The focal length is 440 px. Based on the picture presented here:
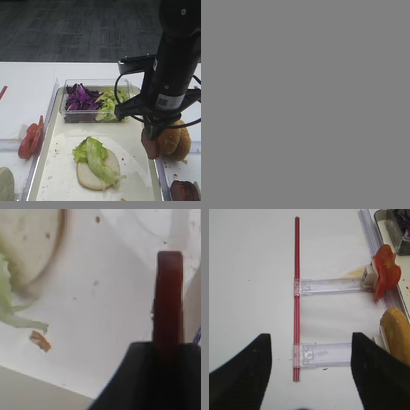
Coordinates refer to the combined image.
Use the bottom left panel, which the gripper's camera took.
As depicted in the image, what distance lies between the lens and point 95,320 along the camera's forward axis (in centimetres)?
23.6

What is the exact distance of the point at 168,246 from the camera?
20.8 cm

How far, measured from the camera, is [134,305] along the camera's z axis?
0.747 feet

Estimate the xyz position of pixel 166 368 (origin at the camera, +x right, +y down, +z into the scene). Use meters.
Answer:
(0.016, 0.015, 0.113)

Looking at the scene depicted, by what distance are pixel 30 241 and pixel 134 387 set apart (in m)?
0.128

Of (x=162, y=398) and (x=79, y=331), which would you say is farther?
(x=79, y=331)

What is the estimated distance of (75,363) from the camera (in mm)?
253

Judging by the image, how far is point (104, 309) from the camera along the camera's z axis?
0.762ft

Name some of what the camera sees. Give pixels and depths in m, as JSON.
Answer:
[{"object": "meat patty", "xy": [169, 298], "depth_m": 0.121}]

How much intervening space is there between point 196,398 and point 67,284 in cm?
14.7

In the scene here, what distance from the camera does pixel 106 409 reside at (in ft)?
0.288

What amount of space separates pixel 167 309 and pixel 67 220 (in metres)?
0.107

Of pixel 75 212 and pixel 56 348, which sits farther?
pixel 56 348

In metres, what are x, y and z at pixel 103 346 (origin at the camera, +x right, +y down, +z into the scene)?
(0.002, 0.020, 0.244)

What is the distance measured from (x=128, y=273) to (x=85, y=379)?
71 mm

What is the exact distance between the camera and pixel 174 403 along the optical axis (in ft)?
0.366

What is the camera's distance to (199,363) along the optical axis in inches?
4.07

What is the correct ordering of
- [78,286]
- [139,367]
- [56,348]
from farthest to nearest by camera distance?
1. [56,348]
2. [78,286]
3. [139,367]
